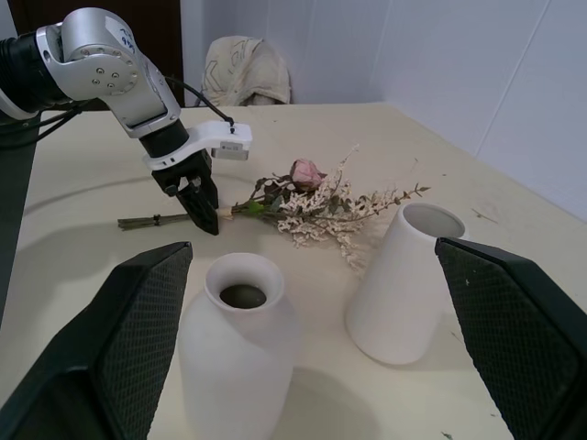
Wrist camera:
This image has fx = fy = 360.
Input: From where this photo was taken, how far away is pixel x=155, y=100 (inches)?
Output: Approximately 13.3 inches.
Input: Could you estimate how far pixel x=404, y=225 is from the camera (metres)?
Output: Around 0.278 metres.
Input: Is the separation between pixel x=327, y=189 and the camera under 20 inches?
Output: yep
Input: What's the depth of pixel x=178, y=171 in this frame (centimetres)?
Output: I'd say 38.9 centimetres.
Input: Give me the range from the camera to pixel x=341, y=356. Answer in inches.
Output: That's 13.1 inches.
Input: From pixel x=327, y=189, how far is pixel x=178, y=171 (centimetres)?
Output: They're about 17.1 centimetres apart.
